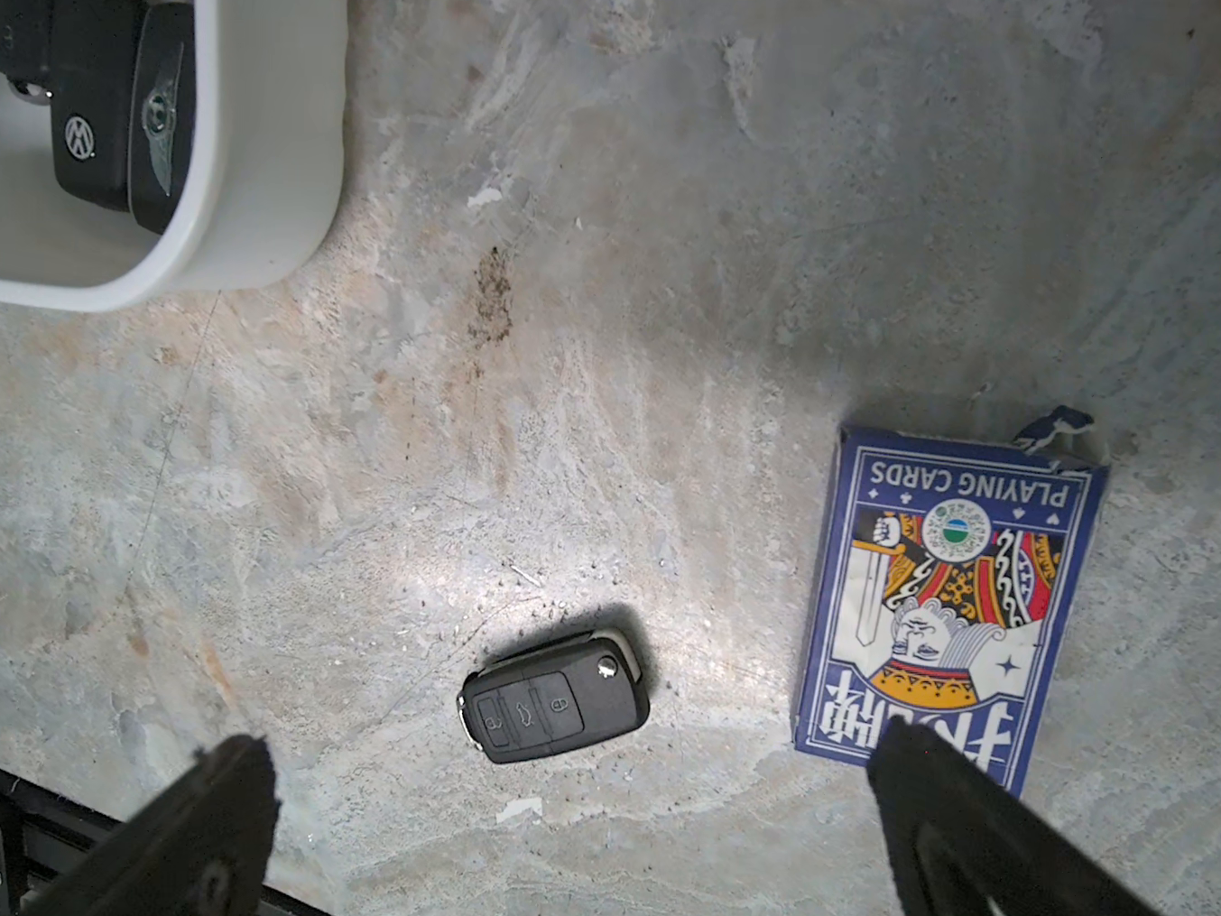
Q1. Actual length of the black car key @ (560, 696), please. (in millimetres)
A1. About 62 millimeters

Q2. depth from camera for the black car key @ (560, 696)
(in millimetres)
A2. About 196 millimeters

